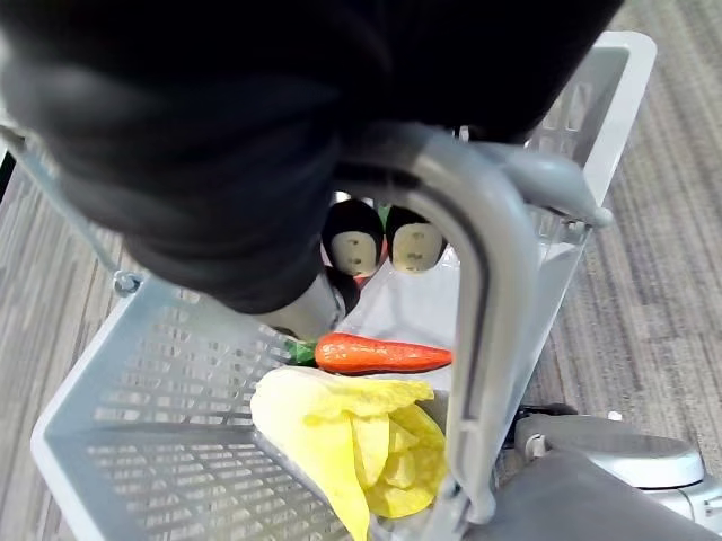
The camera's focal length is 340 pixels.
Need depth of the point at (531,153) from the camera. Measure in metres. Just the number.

0.062

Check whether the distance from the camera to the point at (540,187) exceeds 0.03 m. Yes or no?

Yes.

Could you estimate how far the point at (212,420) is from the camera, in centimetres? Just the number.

33.1

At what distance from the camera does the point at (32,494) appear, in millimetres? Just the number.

709

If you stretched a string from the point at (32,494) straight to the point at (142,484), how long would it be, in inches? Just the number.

30.2

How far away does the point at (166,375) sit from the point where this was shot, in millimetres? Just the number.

286

